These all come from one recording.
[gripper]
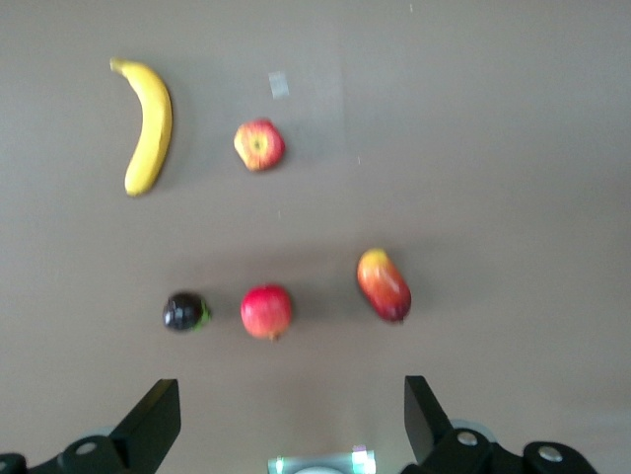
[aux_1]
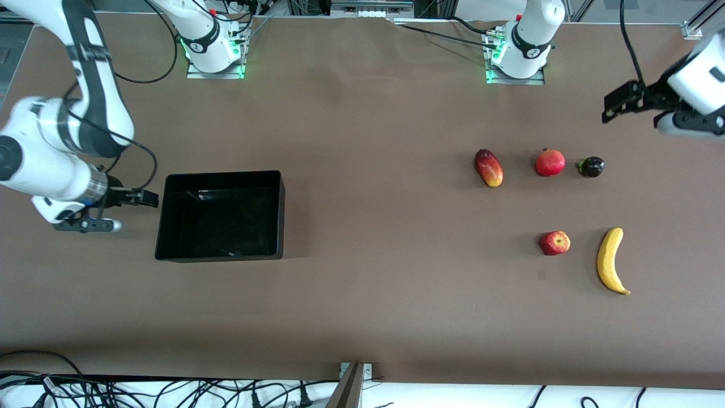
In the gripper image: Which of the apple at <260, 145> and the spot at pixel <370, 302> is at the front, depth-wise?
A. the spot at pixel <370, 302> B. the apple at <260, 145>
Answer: B
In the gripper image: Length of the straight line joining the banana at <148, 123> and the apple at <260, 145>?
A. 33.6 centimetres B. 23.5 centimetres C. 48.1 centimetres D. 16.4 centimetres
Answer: D
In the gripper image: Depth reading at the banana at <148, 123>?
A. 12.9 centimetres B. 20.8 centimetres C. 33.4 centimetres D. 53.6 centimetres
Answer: D
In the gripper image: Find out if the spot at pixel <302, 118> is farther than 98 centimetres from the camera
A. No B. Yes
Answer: A
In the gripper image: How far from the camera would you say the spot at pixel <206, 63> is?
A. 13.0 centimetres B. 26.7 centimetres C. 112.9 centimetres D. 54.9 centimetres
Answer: D
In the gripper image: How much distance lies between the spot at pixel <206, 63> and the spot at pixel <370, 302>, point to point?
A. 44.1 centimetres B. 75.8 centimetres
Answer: A
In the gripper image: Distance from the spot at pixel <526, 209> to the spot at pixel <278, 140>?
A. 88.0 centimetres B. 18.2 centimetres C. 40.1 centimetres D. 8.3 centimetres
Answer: C
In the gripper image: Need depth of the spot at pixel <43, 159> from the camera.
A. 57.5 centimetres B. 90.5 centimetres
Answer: A
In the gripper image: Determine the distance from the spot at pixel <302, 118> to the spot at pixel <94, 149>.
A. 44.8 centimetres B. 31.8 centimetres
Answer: B
